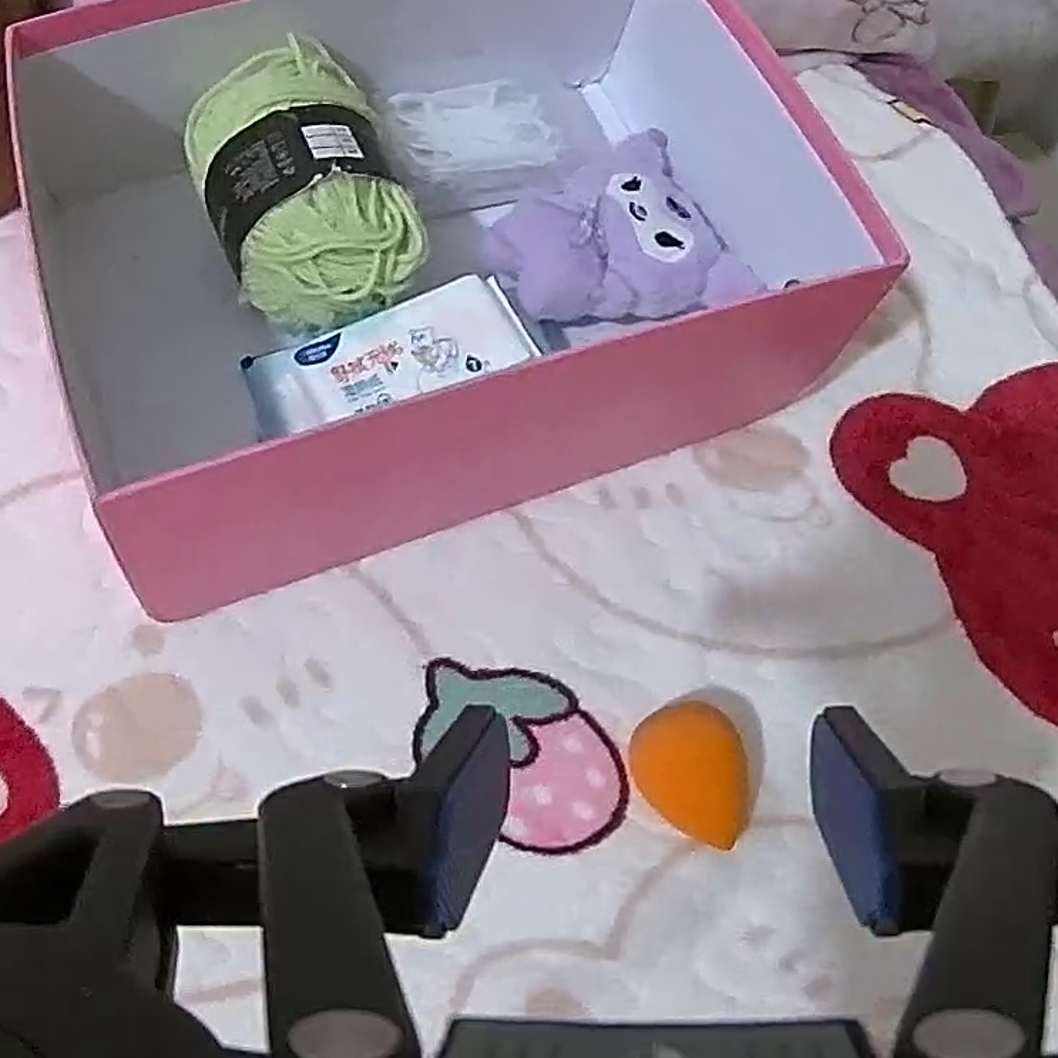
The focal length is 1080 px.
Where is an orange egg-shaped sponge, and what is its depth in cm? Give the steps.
Pixel: (694, 783)
Endpoints: (646, 718), (750, 822)
Size in the image = √((750 - 646)² + (822 - 718)²) = 147 px
True size ≈ 4.8 cm
Depth = focal length × true size / size in the image = 1080 × 4.8 / 147 = 35.3 cm
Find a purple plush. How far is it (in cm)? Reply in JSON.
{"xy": [627, 247], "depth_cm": 39.3}
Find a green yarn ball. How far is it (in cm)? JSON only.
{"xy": [306, 197], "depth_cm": 32.1}
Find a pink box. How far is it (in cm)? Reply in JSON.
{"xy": [499, 446], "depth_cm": 31.8}
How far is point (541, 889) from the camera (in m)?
0.313
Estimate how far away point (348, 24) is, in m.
0.358
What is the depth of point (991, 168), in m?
0.502
